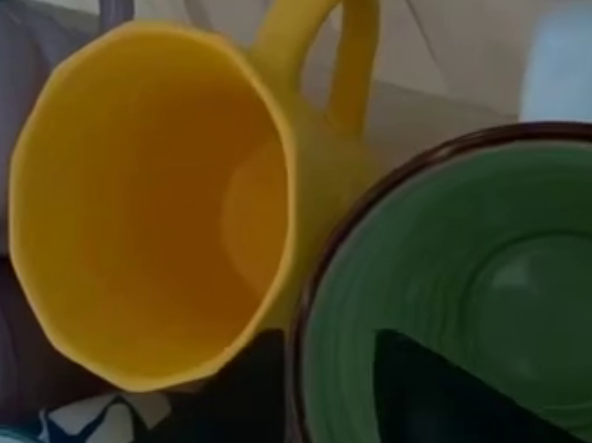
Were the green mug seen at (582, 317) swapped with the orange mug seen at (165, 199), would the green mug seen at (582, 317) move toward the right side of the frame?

no

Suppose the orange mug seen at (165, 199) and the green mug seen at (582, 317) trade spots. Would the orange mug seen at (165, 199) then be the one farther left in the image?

no

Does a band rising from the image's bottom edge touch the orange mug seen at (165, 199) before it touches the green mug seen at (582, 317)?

no

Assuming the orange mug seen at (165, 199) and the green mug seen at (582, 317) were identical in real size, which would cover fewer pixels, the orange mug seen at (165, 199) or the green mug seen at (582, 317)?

the orange mug

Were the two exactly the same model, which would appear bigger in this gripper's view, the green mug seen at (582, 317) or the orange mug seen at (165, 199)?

the green mug

